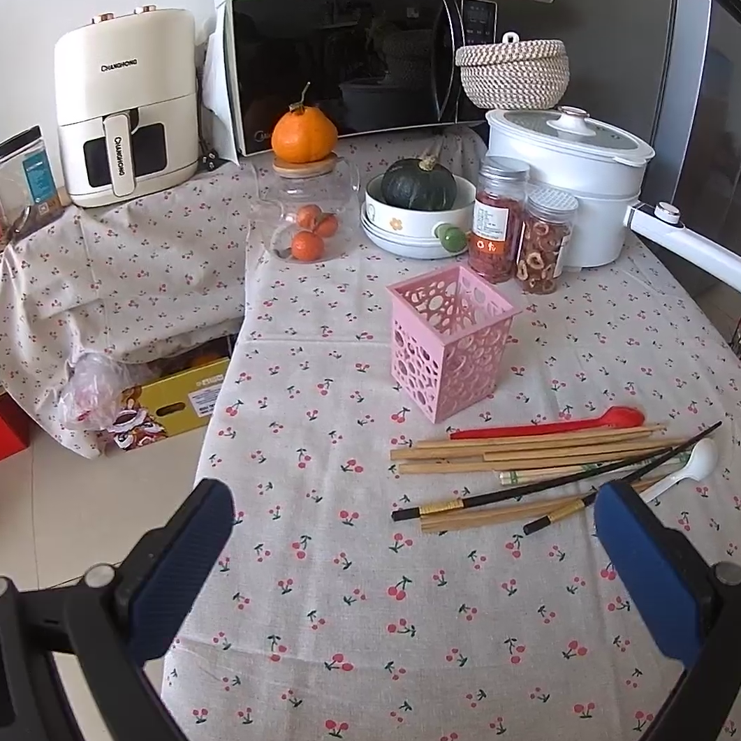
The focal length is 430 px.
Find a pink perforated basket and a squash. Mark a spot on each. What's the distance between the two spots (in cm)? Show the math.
Pink perforated basket: pixel (444, 362), depth ≈ 30.6 cm
Squash: pixel (304, 135), depth ≈ 43.8 cm
Gap across the image ≈ 30.1 cm
Depth gap = 43.8 − 30.6 = 13.2 cm
Straight-line distance = √(gap across the image² + depth gap²) = √(30.1² + 13.2²) = 32.9 cm
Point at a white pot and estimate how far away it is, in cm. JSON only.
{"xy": [596, 160], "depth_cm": 41.9}
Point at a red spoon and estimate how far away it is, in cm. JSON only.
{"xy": [619, 415], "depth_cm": 35.5}
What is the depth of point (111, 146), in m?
0.40
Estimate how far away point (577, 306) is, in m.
0.49
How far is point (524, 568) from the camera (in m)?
0.27
